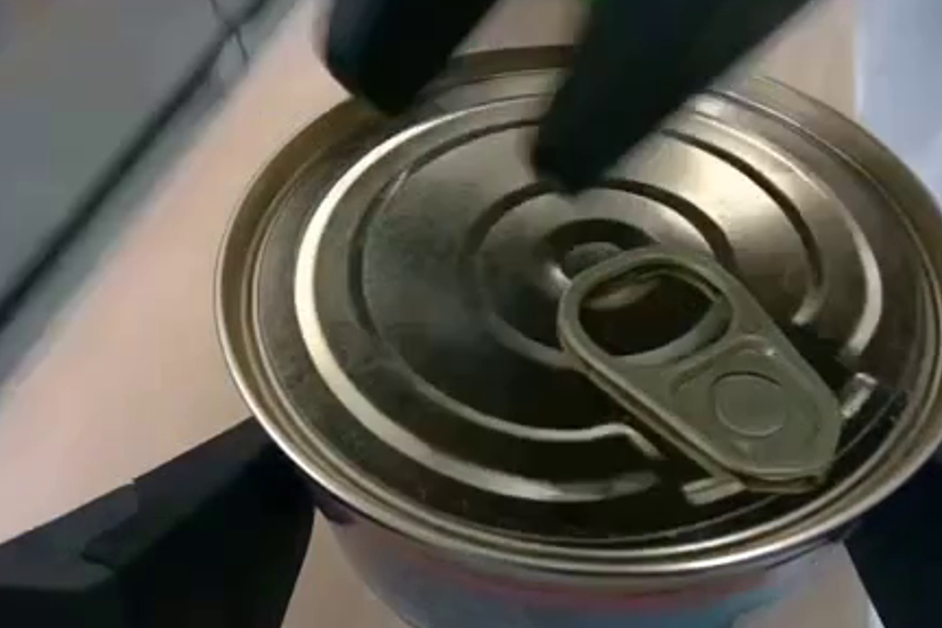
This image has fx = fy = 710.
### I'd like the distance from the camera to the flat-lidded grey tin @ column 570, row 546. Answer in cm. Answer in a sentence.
It's about 6.8 cm away.

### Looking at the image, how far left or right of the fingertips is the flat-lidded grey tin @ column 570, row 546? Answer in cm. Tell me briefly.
Close to 0.4 cm left.

